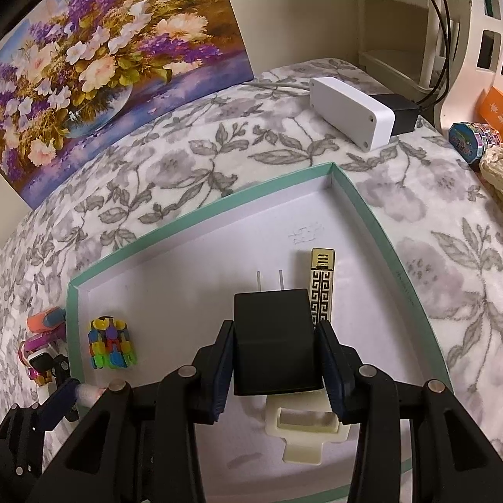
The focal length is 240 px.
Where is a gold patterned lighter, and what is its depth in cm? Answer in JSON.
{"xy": [322, 286], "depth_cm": 14.8}
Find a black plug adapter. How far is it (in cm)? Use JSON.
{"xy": [275, 341], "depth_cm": 10.4}
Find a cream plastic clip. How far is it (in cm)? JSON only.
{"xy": [306, 430], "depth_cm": 11.6}
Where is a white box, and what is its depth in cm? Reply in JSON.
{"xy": [352, 104], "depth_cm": 18.6}
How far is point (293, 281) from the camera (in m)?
0.174
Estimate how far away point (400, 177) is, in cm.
19.6
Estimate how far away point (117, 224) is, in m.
0.234
